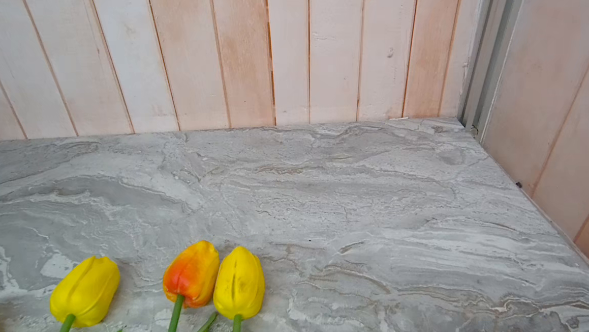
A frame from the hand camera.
Q1. Give your best guess for how wide the yellow tulip at [239, 288] is. Report lengths in centimeters.
A1. 3.2

Q2. depth from camera for the yellow flower at [83, 295]
Report lengths in centimeters.
A2. 22.2

Q3. Tell me how far into the scene the yellow tulip at [239, 288] sits, measured from the camera. Report lengths in centimeters.
A3. 22.1

